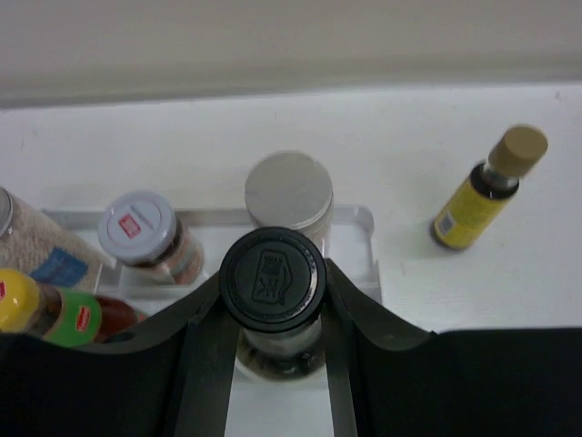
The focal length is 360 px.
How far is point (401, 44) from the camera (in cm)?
43.7
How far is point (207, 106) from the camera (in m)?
0.47
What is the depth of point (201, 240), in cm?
38.4
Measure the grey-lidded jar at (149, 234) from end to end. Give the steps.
Physical span ≈ 10.5 cm
Endpoints: (108, 207), (200, 269)
Span in the image = sqrt((200 - 108)^2 + (269 - 207)^2) = 111 px
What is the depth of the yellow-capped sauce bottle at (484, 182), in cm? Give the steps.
Physical span ≈ 3.6 cm
Endpoints: (471, 171), (507, 202)
Span in the image = sqrt((507 - 471)^2 + (202 - 171)^2) = 48 px
Depth = focal length * physical span / span in the image = 360 * 3.6 / 48 = 27.0 cm
